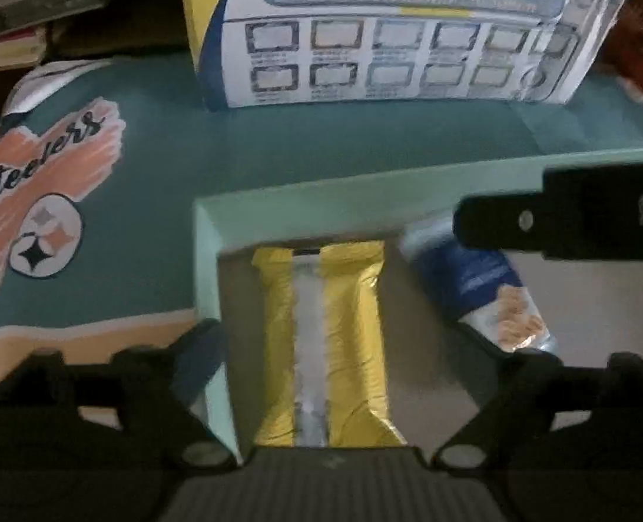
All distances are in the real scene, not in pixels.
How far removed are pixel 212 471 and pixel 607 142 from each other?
1.245 feet

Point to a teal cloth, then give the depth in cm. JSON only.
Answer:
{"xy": [328, 138], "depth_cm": 29.2}

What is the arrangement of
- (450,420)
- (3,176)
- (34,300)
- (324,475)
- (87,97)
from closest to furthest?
(324,475)
(450,420)
(34,300)
(3,176)
(87,97)

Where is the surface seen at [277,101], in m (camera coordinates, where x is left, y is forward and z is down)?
(0.032, 0.303, -0.115)

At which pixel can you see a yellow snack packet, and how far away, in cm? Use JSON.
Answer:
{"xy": [321, 344], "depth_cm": 19.6}

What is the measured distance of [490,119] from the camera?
12.11 inches

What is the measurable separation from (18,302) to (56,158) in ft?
0.37

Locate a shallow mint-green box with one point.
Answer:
(212, 256)

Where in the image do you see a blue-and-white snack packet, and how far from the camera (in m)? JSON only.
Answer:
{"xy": [482, 292], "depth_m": 0.218}

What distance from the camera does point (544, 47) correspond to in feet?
0.88

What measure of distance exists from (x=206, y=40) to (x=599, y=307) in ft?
0.97

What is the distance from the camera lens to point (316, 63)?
27.4 centimetres

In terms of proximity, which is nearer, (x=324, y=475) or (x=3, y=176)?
(x=324, y=475)

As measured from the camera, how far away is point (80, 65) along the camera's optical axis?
32.7cm

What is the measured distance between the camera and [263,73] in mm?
277

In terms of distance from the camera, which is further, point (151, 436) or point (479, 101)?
point (479, 101)

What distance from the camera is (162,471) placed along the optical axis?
2.28 inches

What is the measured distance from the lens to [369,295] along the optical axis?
21.4 centimetres

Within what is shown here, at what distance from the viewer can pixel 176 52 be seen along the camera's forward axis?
337mm

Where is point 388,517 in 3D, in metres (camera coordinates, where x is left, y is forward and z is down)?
(-0.008, 0.051, 0.034)

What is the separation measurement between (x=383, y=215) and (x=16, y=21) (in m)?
0.41
